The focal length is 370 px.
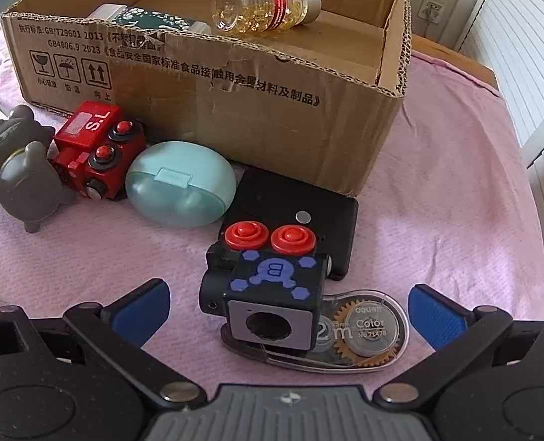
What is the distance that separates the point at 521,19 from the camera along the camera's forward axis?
0.65 metres

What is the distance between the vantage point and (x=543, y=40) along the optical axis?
1.798 ft

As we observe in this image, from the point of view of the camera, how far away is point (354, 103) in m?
0.16

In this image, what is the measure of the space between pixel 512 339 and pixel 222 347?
0.394ft

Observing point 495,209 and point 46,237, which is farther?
point 495,209

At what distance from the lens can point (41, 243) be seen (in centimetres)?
17.1

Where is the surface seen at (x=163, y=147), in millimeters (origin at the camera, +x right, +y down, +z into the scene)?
(-59, -39, 192)

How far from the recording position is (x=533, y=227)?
22.5 cm

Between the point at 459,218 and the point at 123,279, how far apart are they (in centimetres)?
20.3

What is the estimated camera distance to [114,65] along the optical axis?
0.18 m

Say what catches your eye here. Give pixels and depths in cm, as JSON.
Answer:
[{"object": "cube toy", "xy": [272, 296], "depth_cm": 13.1}, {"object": "pink towel", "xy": [443, 206], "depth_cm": 22.4}, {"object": "cardboard box", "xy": [223, 97], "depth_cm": 17.4}]

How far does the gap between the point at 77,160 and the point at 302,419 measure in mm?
174

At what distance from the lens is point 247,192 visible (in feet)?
0.65

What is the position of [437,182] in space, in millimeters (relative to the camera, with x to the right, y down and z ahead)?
(113, -25, 236)

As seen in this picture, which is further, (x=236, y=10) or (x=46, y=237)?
(x=236, y=10)

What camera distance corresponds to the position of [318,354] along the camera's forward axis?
0.15 meters

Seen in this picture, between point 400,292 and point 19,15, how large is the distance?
0.28 m
